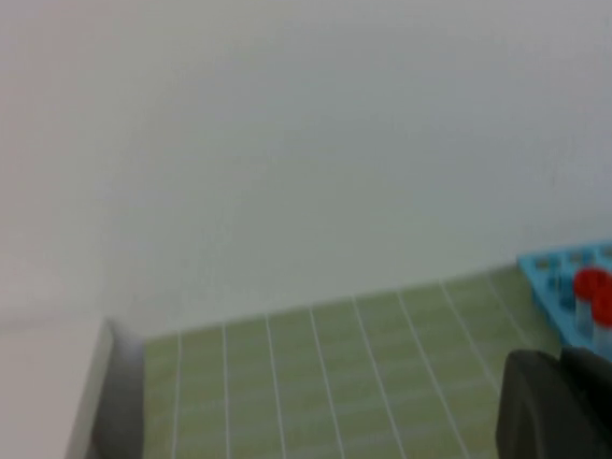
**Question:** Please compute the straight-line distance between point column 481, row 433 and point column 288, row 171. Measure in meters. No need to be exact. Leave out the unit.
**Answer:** 0.31

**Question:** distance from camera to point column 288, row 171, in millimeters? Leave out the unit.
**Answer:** 676

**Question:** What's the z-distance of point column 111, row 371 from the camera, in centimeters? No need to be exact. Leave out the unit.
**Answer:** 80

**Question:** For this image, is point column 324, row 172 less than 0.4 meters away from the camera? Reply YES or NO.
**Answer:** NO

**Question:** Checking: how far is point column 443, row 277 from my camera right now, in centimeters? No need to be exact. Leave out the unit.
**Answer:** 78

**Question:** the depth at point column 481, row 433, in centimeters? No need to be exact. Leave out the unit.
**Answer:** 59

